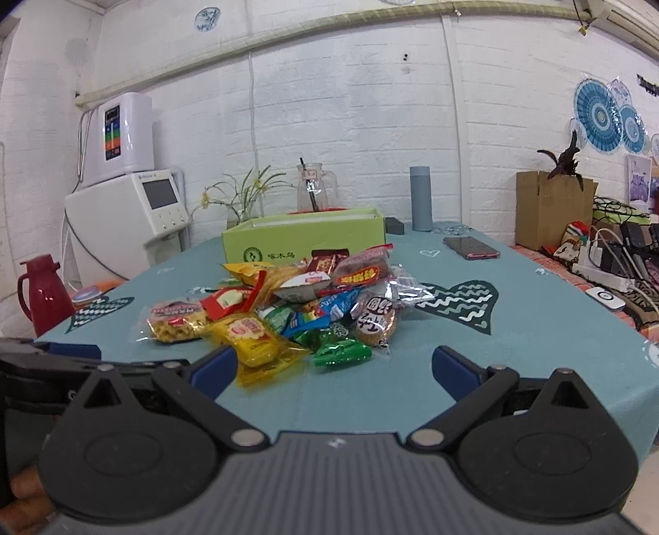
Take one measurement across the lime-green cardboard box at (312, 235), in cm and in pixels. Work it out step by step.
Actual size ≈ 27.9 cm
Edges: (224, 246), (383, 227)
Size in the image = √((383 - 224)² + (246 - 227)²) = 160 px
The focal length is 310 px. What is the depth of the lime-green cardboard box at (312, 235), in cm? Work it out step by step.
Distance from the camera = focal length × actual size / size in the image = 310 × 27.9 / 160 = 54.1 cm
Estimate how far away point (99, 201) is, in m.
0.768
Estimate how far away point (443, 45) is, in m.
0.785
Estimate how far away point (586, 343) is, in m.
0.241
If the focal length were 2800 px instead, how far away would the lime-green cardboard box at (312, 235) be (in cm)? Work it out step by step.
Distance from the camera = focal length × actual size / size in the image = 2800 × 27.9 / 160 = 488.2 cm
